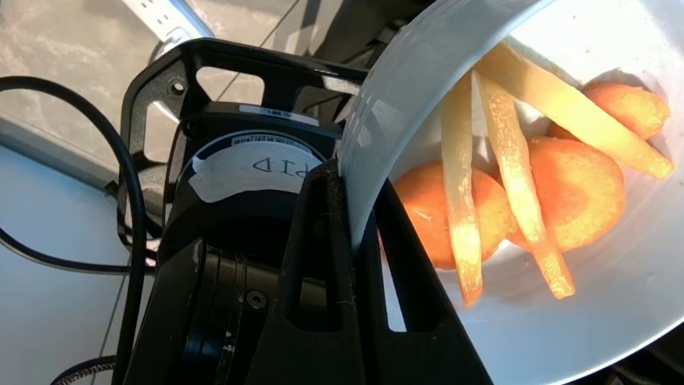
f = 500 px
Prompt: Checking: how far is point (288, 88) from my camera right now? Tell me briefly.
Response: From where the picture was taken, point (288, 88) is about 26.3 cm away.

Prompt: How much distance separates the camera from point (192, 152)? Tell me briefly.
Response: From the viewpoint of this photo, point (192, 152) is 24.7 cm away.

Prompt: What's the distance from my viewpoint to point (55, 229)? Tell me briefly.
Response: The distance between the lens and point (55, 229) is 83.2 cm.

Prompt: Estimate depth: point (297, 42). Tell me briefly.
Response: Along the camera's viewing axis, point (297, 42) is 77.4 cm out.

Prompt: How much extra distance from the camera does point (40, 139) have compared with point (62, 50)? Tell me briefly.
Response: The depth gap between point (62, 50) and the farther point (40, 139) is 13.1 cm.

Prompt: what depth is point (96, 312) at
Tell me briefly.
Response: Relative to the camera, point (96, 312) sits at a depth of 80.0 cm.

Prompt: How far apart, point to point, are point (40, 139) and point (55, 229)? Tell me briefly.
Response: Straight-line distance, point (40, 139) to point (55, 229): 19.2 cm.

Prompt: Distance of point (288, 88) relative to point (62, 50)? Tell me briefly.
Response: Measured in 3D, the distance from point (62, 50) to point (288, 88) is 68.1 cm.

